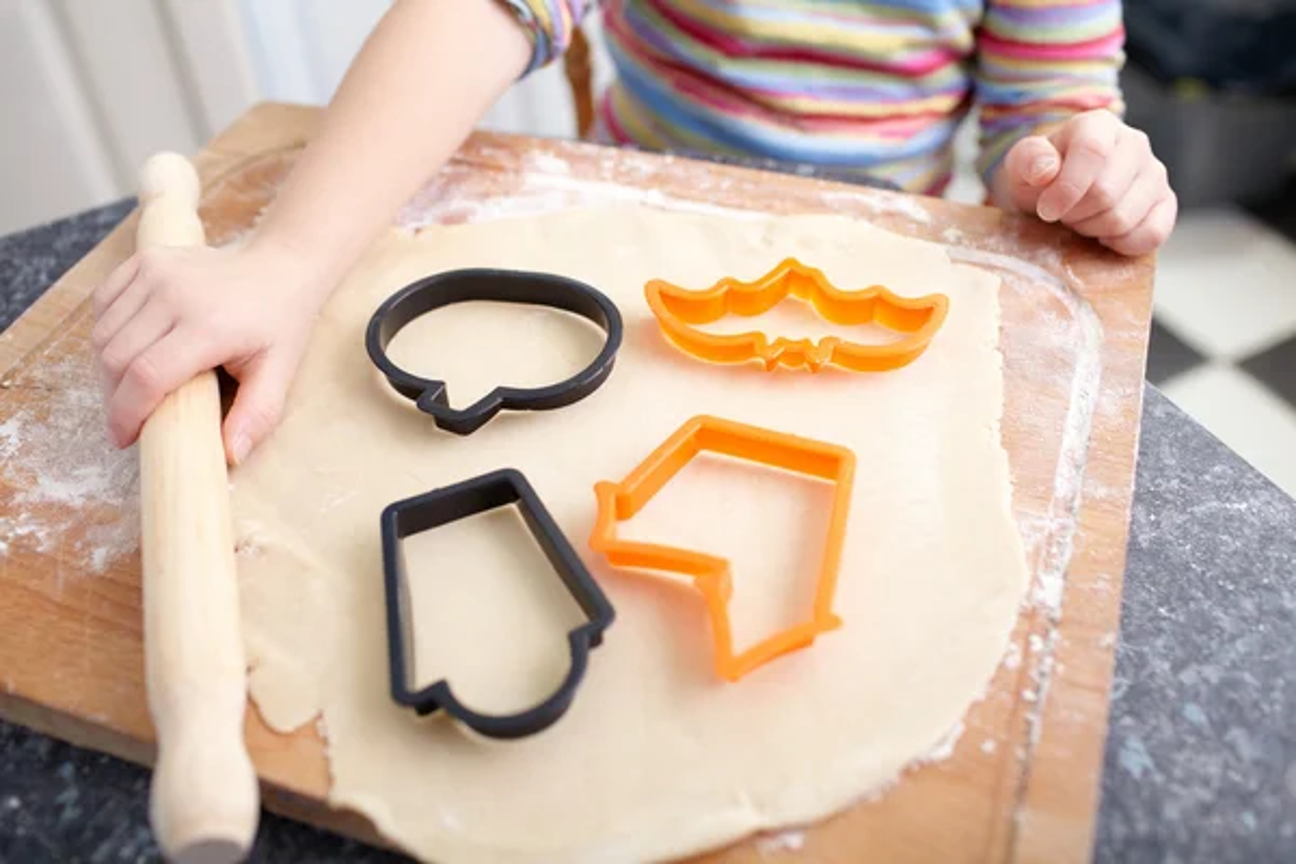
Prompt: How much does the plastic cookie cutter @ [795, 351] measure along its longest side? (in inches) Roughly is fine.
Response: 4 inches

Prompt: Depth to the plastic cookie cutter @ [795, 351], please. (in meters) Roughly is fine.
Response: 0.58 meters

